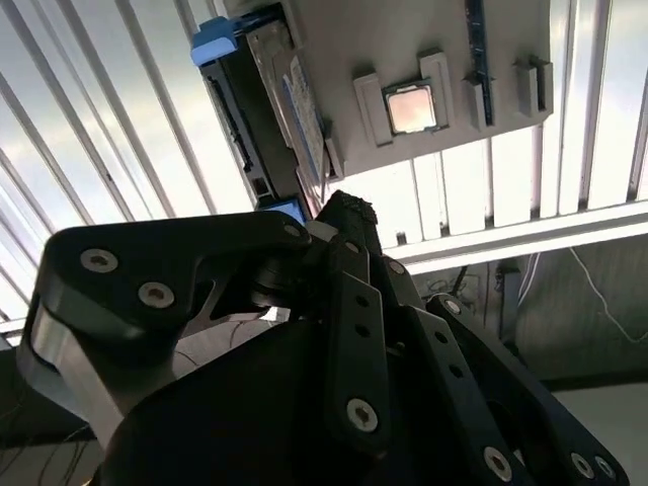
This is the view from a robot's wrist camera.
Subtracting the depth of the surface at (74, 333) from that of the surface at (44, 203) gives 29.6 centimetres.
Subtracting the depth of the surface at (431, 105) from that of the surface at (81, 168) gives 5.7 centimetres.
Subtracting the depth of the surface at (502, 113) from that of the surface at (573, 205) gives 4.9 centimetres.
Seen from the camera, the surface at (415, 60) lies at a depth of 28.2 centimetres.
Taking depth into account, the surface at (431, 105) and the surface at (573, 205) are 16.7 centimetres apart.
The surface at (81, 168) lies at a distance from the surface at (502, 113) of about 34.9 centimetres.
